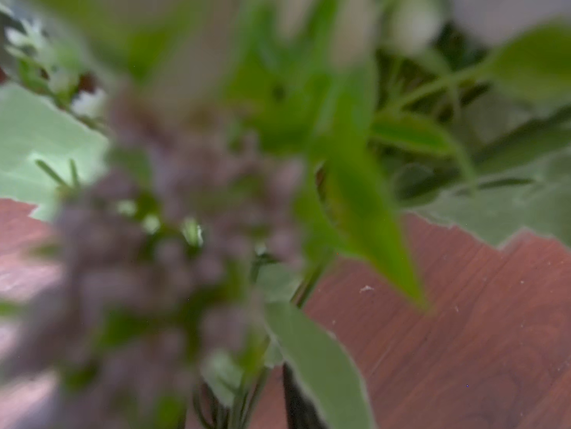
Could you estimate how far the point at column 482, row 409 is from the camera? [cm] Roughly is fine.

16

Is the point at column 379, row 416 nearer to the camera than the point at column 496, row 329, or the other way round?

point at column 379, row 416

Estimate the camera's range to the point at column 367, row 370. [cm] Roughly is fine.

13

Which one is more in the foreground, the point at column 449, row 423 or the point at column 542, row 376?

point at column 449, row 423

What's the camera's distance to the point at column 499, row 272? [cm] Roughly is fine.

16

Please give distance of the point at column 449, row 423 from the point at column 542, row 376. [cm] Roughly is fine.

7

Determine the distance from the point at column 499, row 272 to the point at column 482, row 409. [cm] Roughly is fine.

7

